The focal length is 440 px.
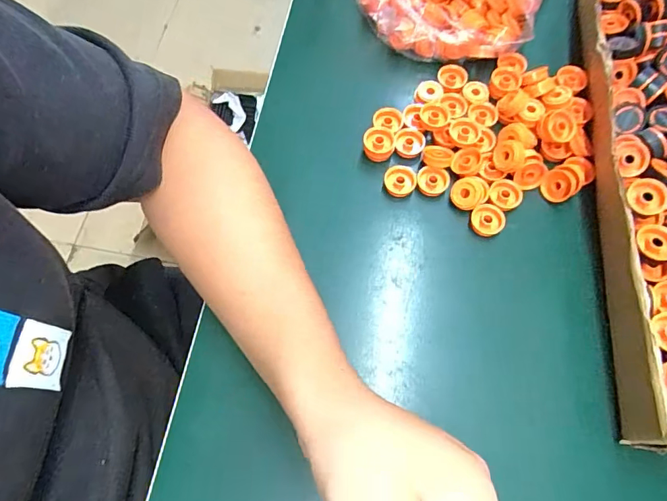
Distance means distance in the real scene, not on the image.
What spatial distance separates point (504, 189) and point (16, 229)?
0.330 metres

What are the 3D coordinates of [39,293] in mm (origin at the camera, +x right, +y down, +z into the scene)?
(-167, 25, 253)

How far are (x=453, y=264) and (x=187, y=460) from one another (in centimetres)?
23.7

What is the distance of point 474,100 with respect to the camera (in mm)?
385

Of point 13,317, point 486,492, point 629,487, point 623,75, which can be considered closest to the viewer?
point 486,492

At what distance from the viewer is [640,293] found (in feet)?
0.917

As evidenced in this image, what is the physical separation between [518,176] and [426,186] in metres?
0.073

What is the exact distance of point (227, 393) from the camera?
31.2cm

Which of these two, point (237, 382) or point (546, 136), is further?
point (546, 136)

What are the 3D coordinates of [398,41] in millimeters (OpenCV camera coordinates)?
(57, -184, 393)

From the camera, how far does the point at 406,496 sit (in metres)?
0.202

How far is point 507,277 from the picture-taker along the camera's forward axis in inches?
13.49

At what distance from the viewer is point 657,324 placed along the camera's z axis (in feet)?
0.903

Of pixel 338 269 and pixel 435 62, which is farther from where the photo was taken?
pixel 435 62

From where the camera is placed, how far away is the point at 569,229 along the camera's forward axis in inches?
13.76

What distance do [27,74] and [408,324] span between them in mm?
270

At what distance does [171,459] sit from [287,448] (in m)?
0.080

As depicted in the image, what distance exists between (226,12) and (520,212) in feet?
4.782

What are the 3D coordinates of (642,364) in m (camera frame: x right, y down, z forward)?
(0.189, 0.070, 0.271)

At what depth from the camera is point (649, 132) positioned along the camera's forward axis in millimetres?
327

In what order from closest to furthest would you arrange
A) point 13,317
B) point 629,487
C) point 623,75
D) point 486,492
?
point 486,492, point 13,317, point 629,487, point 623,75

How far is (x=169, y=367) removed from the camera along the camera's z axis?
413 millimetres
